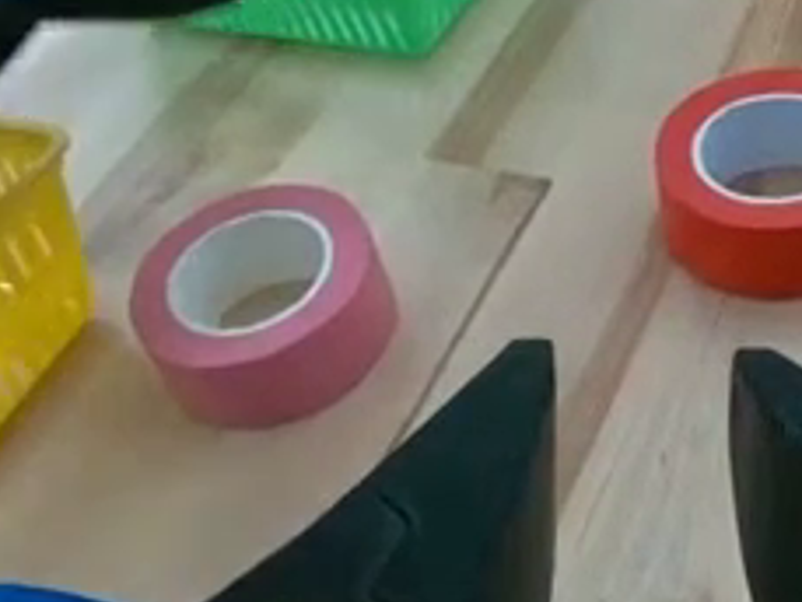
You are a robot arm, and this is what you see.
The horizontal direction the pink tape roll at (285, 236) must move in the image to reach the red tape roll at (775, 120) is right.
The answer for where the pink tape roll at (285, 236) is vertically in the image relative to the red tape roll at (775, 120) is down.
